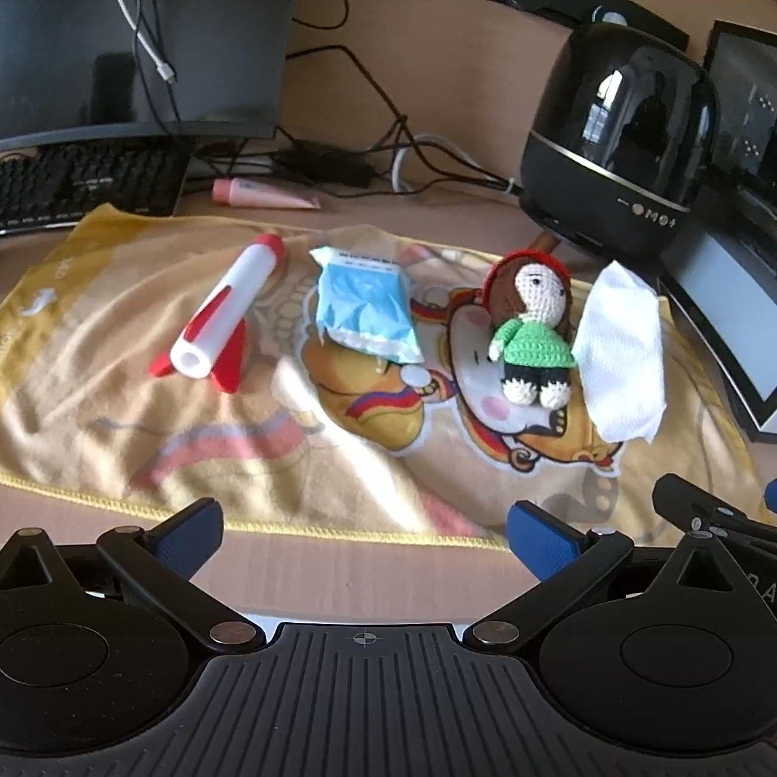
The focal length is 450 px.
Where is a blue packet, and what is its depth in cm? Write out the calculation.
Location: (363, 305)
Edge pixels: (317, 309), (409, 302)
Span in the image = sqrt((409 - 317)^2 + (309 - 302)^2) = 92 px
Actual span ≈ 6.2 cm
Distance from the camera = focal length * actual span / span in the image = 450 * 6.2 / 92 = 30.3 cm
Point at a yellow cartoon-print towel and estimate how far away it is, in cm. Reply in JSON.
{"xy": [64, 371], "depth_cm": 25.5}
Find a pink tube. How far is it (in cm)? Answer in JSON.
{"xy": [262, 195], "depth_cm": 44.3}
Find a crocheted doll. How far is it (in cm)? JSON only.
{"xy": [534, 326], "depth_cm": 31.1}
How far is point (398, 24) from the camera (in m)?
0.417
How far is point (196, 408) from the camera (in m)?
0.257
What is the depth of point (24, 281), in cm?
31.2
